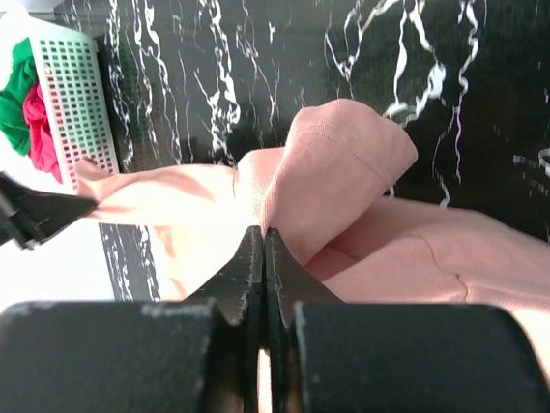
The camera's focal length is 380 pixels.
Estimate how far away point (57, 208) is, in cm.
49.0
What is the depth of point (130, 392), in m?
0.030
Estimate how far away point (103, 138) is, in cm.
64.1
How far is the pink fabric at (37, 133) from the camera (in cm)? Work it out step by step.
Real span ≈ 13.4 cm
Edges: (28, 92), (46, 172)
Span in the image = sqrt((46 - 28)^2 + (172 - 92)^2) = 82 px
Depth = focal length * real span / span in the image = 380 * 13.4 / 82 = 62.1 cm
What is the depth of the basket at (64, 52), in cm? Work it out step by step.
Real span ≈ 9.8 cm
Edges: (45, 106), (103, 93)
Span in the image = sqrt((103 - 45)^2 + (106 - 93)^2) = 59 px
Depth = focal length * real span / span in the image = 380 * 9.8 / 59 = 63.1 cm
